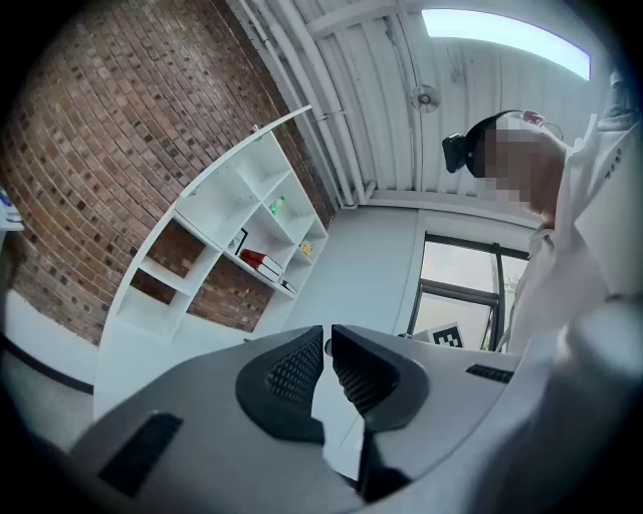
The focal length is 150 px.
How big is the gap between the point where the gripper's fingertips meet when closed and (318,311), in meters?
1.320

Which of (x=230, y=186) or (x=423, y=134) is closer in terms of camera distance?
(x=230, y=186)

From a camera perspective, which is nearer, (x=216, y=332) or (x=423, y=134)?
(x=216, y=332)

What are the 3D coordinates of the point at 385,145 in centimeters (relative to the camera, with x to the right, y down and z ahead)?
(66.8, -115.5, 135.0)

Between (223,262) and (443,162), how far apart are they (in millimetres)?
2170

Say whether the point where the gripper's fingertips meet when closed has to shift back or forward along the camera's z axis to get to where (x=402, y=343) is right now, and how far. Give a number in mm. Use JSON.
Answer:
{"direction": "back", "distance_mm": 39}

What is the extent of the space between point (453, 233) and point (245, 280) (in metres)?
2.207

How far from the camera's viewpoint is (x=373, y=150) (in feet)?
4.713

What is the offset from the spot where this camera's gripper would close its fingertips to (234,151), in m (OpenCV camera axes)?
(-0.253, -0.339, 0.232)

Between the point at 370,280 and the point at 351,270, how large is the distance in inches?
8.53

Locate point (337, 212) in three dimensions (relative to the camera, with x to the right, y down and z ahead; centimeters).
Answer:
(20.2, -57.1, 206.4)

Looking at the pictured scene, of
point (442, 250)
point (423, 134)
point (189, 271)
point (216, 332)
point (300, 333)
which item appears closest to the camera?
point (300, 333)

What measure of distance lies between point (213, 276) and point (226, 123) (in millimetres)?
1018

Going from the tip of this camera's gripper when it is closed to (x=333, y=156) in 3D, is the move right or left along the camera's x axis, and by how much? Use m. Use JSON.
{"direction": "right", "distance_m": 0.092}

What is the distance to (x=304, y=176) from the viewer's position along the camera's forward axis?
1.439 m

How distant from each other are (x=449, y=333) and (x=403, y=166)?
1847 millimetres

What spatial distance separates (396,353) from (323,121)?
153.2cm

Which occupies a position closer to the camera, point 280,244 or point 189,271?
point 189,271

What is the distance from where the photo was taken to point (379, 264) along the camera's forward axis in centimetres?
139.6

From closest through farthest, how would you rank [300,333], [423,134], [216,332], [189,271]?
[300,333], [189,271], [216,332], [423,134]

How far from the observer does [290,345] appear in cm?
7.7

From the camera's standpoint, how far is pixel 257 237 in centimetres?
105.2

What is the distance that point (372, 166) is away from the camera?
1638 millimetres

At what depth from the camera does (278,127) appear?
1046 millimetres

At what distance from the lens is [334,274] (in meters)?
1.511

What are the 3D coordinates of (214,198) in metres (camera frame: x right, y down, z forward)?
(-0.624, -0.318, 0.742)

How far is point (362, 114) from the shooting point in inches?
46.17
